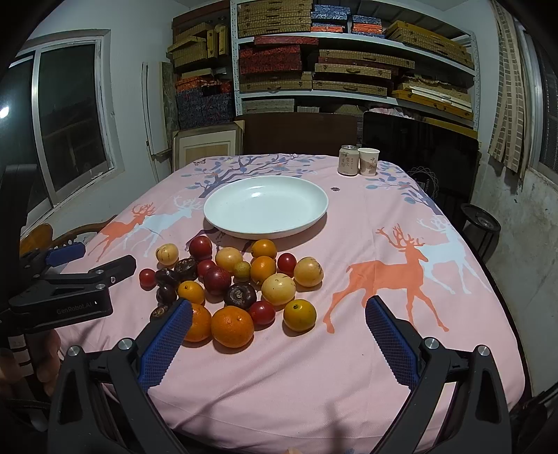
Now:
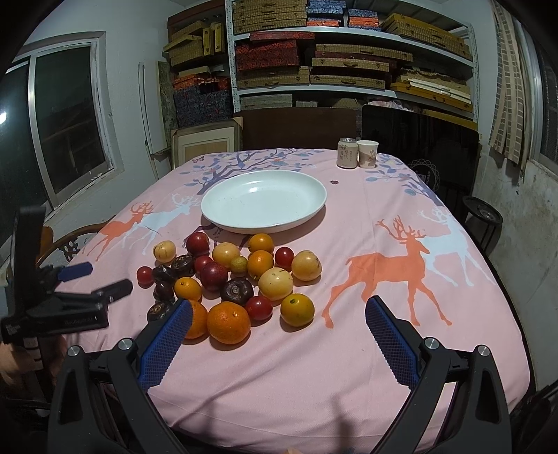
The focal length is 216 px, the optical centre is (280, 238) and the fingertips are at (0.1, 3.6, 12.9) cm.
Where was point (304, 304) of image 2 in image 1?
[306, 309]
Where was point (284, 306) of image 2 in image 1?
[287, 311]
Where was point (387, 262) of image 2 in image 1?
[387, 269]
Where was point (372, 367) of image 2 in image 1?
[372, 370]
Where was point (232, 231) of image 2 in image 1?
[235, 236]
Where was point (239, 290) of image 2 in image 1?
[243, 295]
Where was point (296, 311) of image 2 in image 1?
[299, 316]
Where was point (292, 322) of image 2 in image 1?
[294, 327]
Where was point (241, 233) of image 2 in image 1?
[244, 238]
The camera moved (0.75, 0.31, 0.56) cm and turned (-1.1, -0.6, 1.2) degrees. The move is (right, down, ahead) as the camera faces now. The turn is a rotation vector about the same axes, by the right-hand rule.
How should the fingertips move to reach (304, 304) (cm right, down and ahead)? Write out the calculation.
Same point in image 1: (306, 309)
Lens distortion: small
With the camera's turn undone = (306, 309) rotated by (1.1, 0.6, -1.2) degrees = (310, 304)
Shift in x = 310 - 304 = 6 px, too small to triangulate
Depth ≈ 21.8 cm
Right of the camera ≈ 2.5 cm
Down from the camera ≈ 7.0 cm
From the fingertips = (right, down, depth) - fingertips = (2.5, 7.0, 21.8) - (0.1, 3.6, 12.9) = (2.4, 3.4, 8.9) cm
Is that point where the fingertips would close? no
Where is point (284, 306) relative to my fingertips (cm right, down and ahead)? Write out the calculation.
Same point in image 1: (287, 311)
Lens distortion: small
With the camera's turn undone = (287, 311) rotated by (1.1, 0.6, -1.2) degrees = (291, 306)
Shift in x = 291 - 284 = 7 px, too small to triangulate
Depth ≈ 22.1 cm
Right of the camera ≈ 0.4 cm
Down from the camera ≈ 7.2 cm
From the fingertips = (right, down, depth) - fingertips = (0.4, 7.2, 22.1) - (0.1, 3.6, 12.9) = (0.3, 3.6, 9.2) cm
Is that point where the fingertips would close? no
